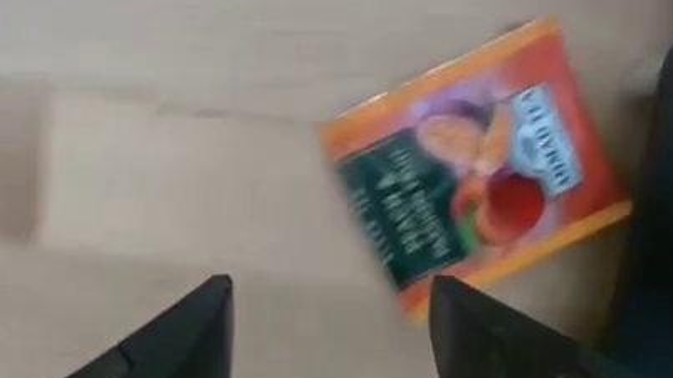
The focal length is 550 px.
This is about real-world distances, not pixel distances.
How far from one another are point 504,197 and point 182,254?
9.8 cm

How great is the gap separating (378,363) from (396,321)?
0.015m

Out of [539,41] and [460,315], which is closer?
[460,315]

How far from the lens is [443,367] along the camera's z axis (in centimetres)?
9.8

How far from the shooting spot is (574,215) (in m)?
0.168

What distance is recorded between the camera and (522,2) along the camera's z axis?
0.550 feet

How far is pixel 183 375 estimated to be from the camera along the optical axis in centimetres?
6.3

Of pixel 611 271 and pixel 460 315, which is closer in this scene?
pixel 460 315

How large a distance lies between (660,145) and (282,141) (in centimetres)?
10.3

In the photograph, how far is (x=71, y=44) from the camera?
0.153 meters

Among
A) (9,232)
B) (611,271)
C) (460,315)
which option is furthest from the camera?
(611,271)

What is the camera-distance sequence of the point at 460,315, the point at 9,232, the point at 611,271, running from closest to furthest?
the point at 460,315 → the point at 9,232 → the point at 611,271

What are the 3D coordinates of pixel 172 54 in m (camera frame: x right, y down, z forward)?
(-0.048, -0.039, 0.156)

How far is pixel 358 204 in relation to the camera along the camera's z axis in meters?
0.165

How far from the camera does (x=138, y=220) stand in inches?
6.26

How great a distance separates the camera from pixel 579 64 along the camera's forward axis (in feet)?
0.559

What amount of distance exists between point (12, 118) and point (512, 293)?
0.523 feet

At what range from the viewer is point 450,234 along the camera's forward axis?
16.6 cm

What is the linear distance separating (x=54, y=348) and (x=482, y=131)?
0.474 ft

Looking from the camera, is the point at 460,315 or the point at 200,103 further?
the point at 200,103

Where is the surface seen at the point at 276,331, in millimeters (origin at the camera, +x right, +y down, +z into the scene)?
(-19, 44, 167)

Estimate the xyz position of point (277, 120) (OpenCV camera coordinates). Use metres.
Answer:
(-0.018, -0.020, 0.162)

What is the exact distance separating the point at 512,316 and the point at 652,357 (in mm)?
97
